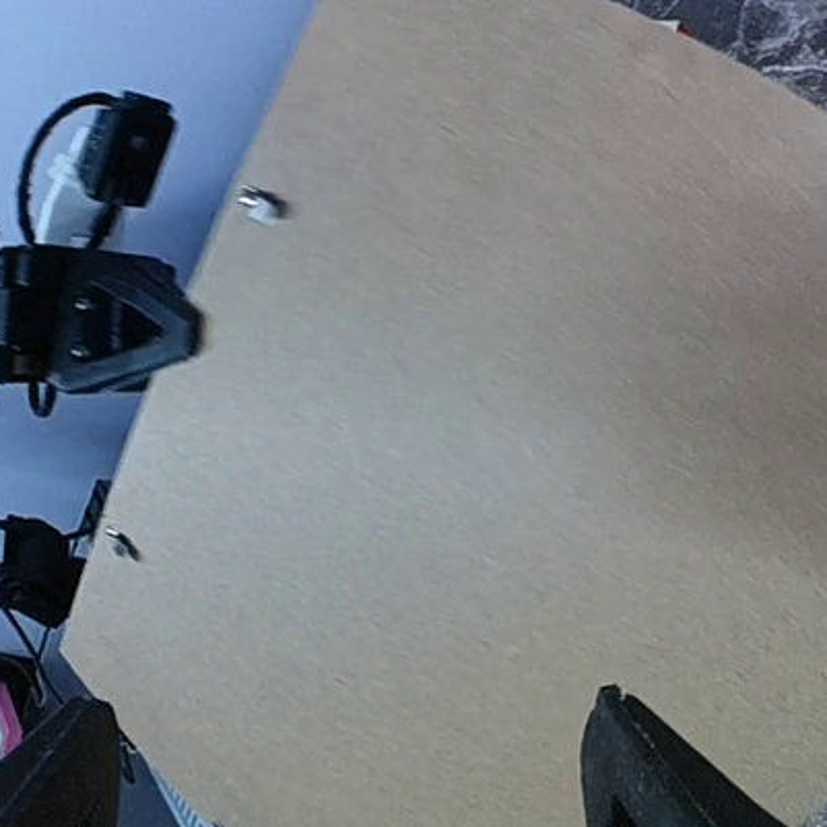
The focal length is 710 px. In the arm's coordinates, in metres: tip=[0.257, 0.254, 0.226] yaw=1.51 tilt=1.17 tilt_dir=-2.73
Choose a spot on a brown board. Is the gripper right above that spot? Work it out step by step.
Brown board: pixel (580, 399)
Where the gripper would land: (701, 713)
Gap right in the picture ≈ -0.005 m
Gap up in the picture ≈ 0.092 m
Picture right, in the arm's axes = (cos(yaw), sin(yaw)) = (cos(1.51), sin(1.51)) = (0.061, 0.998)
Picture up, in the arm's axes = (-sin(yaw), cos(yaw)) = (-0.998, 0.061)
Move = gap right × picture right + gap up × picture up = -0.005 × (0.061, 0.998) + 0.092 × (-0.998, 0.061) = (-0.092, 0.001) m
New position = tip + move = (0.257, 0.254) + (-0.092, 0.001) = (0.165, 0.255) m
Distance to move = √((-0.092)² + 0.001²) = 0.092 m
Lined up (within 0.02 m)? 0.092 ≥ 0.02, so no
